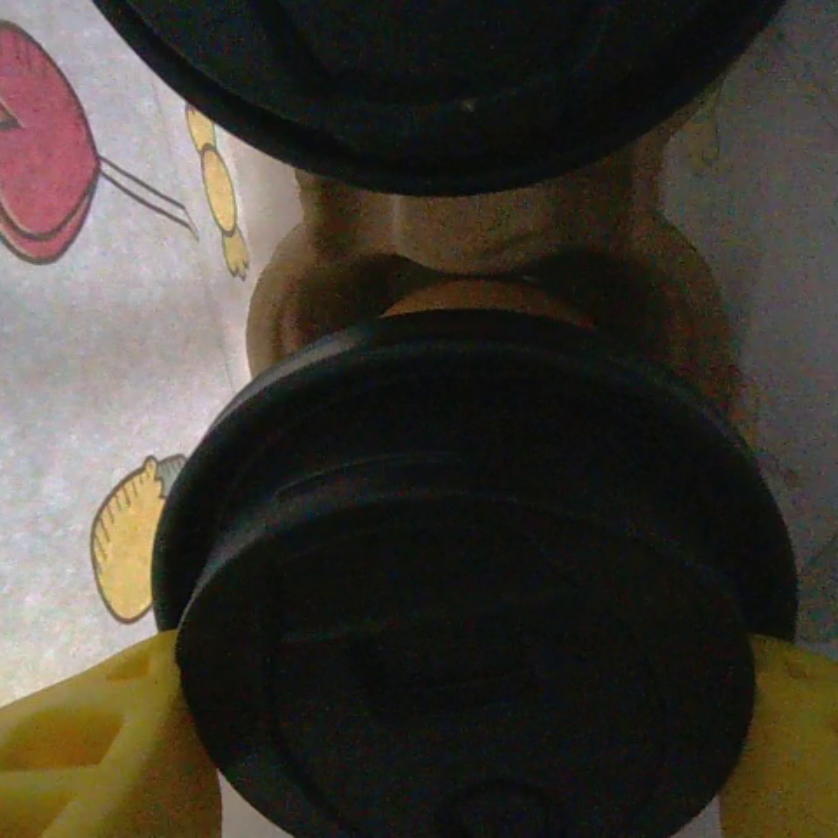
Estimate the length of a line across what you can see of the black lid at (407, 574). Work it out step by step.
Physical size ≈ 8.3 cm
Endpoints: (154, 574), (793, 574)
Size in the image = 793 - 154 = 639 px
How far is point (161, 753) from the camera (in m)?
0.072
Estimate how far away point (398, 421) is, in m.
0.076
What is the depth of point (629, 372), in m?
0.076
